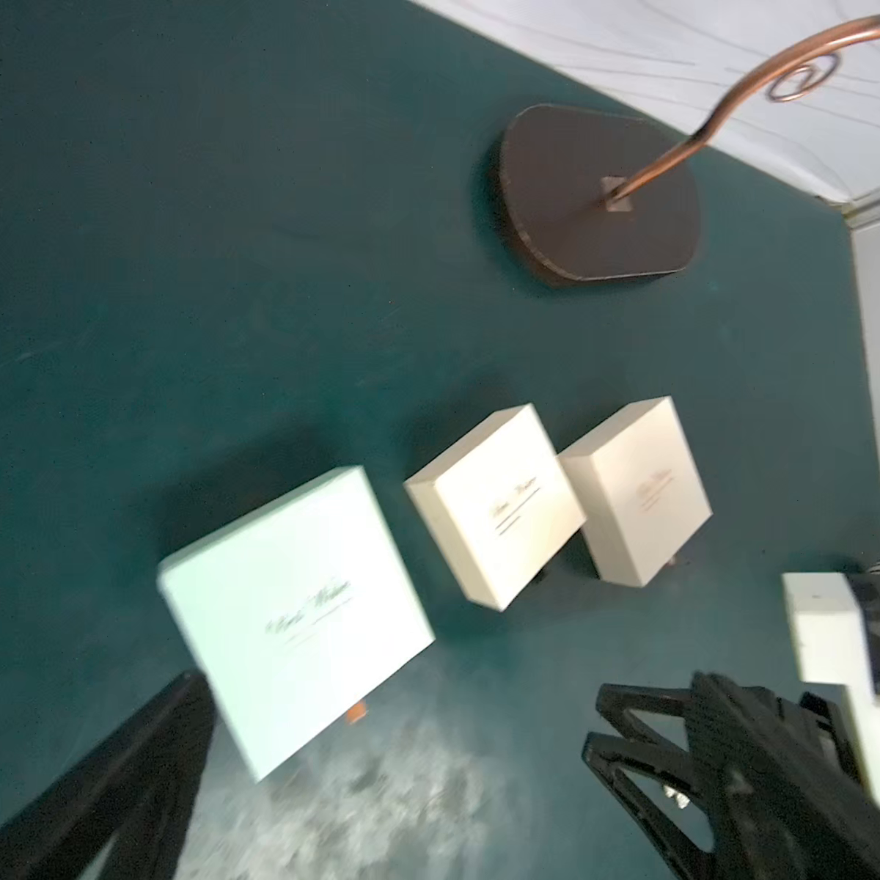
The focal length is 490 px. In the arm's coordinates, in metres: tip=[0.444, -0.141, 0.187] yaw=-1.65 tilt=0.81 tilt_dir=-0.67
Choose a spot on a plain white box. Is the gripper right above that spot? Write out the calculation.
Plain white box: pixel (628, 466)
Spot straight below the gripper: (294, 605)
Gap right in the image ≈ 0.209 m
Gap up in the image ≈ 0.066 m
Image right, in the arm's axes = (cos(yaw), sin(yaw)) = (cos(-1.65), sin(-1.65)) = (-0.079, -0.997)
Image up, in the arm's axes = (-sin(yaw), cos(yaw)) = (0.997, -0.079)
Move = gap right × image right + gap up × image up = 0.209 × (-0.079, -0.997) + 0.066 × (0.997, -0.079) = (0.049, -0.214) m
Target = tip + move = (0.444, -0.141) + (0.049, -0.214) = (0.493, -0.355) m
Length of the move = √(0.049² + (-0.214)²) = 0.220 m
Lined up (within 0.02 m)? 0.220 ≥ 0.02, so no
